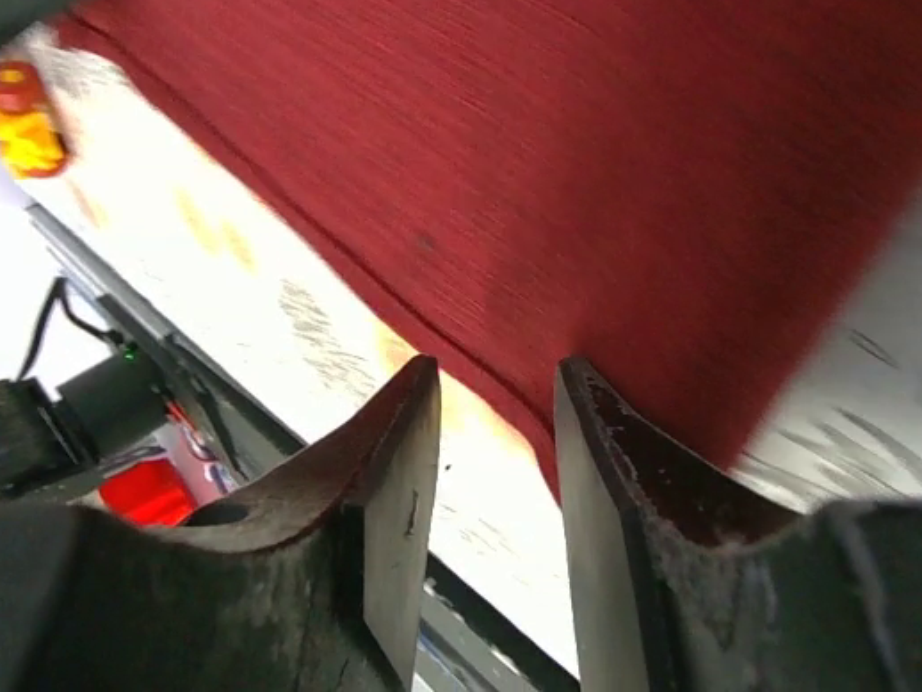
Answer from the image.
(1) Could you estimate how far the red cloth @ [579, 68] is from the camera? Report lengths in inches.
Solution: 4.5in
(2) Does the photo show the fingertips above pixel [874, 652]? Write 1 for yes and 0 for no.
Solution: 1
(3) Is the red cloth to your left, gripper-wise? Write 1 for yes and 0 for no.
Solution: 0
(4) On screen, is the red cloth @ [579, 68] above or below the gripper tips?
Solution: above
